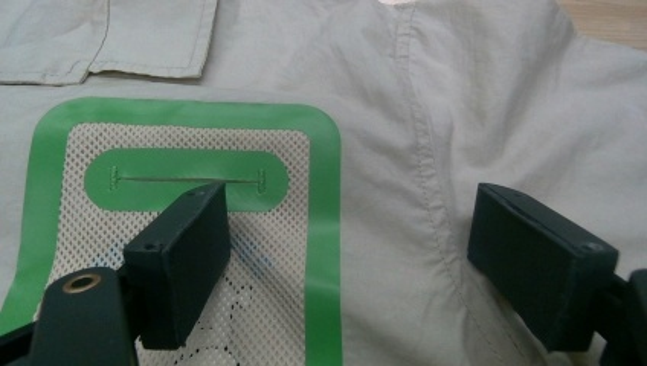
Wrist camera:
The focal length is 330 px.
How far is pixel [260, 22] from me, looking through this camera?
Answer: approximately 17.6cm
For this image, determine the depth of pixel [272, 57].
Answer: approximately 16.6cm
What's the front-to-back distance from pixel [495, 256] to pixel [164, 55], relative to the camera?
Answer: approximately 7.3cm
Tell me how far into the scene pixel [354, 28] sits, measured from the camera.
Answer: approximately 16.6cm
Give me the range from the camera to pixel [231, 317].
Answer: approximately 9.9cm
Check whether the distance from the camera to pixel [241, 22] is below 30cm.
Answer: yes
